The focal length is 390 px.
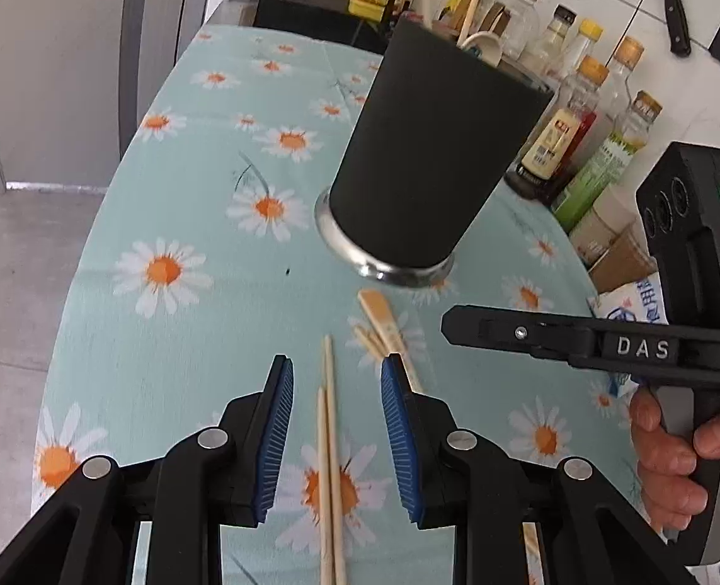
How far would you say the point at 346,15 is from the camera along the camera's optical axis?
2.866 feet

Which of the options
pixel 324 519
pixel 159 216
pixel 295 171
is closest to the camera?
pixel 324 519

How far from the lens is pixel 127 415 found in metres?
0.159

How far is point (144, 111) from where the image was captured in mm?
1070

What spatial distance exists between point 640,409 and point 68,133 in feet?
5.291

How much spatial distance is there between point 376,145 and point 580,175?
0.313 meters

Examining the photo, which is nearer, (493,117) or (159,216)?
(493,117)

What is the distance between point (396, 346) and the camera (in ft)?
0.786

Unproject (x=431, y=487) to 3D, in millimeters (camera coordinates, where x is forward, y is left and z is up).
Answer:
(72, -15, -40)

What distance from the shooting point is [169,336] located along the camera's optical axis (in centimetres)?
19.3

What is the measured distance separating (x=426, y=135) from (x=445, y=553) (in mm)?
226

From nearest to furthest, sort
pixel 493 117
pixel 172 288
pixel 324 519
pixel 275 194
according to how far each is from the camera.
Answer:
1. pixel 324 519
2. pixel 493 117
3. pixel 172 288
4. pixel 275 194

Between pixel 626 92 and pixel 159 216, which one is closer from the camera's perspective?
pixel 159 216

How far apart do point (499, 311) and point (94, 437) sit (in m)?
0.200

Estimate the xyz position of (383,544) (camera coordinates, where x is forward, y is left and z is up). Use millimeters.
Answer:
(164, -13, -125)

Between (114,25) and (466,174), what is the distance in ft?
4.039

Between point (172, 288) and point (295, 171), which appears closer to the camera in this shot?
point (172, 288)

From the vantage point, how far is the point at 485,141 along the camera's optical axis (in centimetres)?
19.7

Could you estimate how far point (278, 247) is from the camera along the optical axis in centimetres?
26.0

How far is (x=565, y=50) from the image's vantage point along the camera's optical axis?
1.298ft

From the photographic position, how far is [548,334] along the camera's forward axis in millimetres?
142

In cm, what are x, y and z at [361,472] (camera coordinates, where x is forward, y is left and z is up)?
(18.5, -0.2, -9.3)

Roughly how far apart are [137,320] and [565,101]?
1.526 feet
